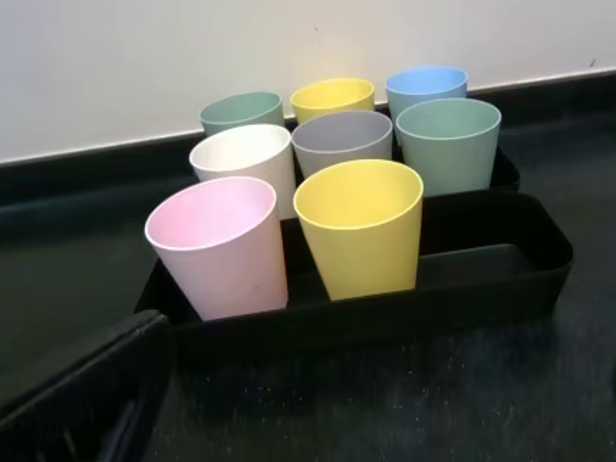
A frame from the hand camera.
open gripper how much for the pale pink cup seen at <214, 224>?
2.6 in
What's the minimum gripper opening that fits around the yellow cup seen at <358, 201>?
2.4 in
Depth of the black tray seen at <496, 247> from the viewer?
13.2 in
